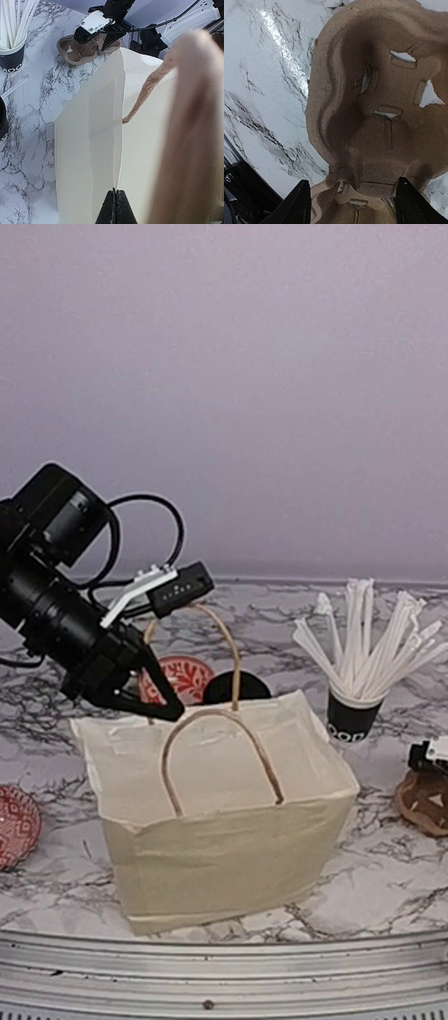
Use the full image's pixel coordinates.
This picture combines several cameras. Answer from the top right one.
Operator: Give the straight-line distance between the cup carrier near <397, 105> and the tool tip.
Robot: 70 millimetres
